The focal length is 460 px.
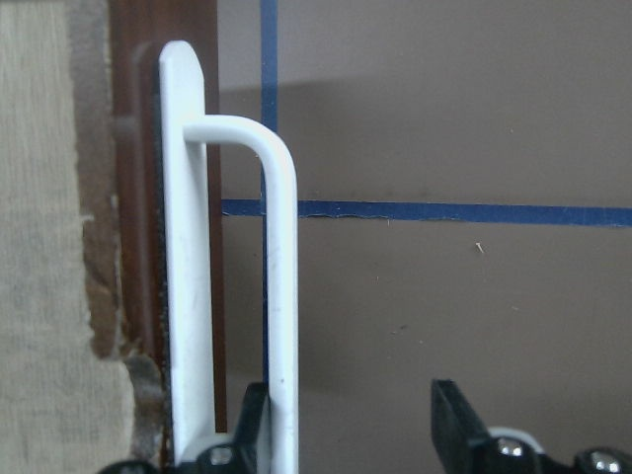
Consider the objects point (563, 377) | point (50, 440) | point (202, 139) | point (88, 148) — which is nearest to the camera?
point (88, 148)

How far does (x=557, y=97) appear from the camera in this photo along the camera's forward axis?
0.237 meters

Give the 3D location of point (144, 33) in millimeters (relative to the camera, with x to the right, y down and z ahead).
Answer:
(-43, -51, 115)

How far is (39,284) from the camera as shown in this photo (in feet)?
0.593

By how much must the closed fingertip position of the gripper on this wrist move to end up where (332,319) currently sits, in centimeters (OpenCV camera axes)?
(-0.3, -0.9, 11.5)

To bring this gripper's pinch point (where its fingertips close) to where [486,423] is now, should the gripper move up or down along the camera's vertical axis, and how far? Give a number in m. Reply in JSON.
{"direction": "down", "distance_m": 0.048}

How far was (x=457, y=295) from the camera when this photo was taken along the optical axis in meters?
0.258

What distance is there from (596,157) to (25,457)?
0.301m

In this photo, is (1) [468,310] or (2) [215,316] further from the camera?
(1) [468,310]

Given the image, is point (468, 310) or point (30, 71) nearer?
point (30, 71)

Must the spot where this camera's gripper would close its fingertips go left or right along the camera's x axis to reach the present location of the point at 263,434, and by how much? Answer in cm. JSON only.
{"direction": "left", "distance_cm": 2.8}

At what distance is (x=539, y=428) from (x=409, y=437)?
0.073m

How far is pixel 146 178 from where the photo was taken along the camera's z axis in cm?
11.6

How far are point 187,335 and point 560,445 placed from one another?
0.229 meters

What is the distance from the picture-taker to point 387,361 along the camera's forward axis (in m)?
0.271

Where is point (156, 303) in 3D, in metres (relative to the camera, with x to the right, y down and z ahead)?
(-0.043, 0.017, 0.122)

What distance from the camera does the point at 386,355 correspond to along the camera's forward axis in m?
0.271

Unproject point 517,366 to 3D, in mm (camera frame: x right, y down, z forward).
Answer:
(112, 71, 255)

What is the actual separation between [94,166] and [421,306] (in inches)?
7.85

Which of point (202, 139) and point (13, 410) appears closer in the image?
point (202, 139)

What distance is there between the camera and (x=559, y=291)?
0.246 meters

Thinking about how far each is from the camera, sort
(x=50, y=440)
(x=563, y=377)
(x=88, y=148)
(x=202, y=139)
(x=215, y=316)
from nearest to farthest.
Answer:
1. (x=88, y=148)
2. (x=202, y=139)
3. (x=215, y=316)
4. (x=50, y=440)
5. (x=563, y=377)

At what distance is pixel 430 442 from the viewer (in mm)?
270

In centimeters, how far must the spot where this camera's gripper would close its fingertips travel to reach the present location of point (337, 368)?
11.9

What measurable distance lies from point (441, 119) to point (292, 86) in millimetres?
87

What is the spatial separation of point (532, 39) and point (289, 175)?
181 millimetres

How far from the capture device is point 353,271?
0.270 metres
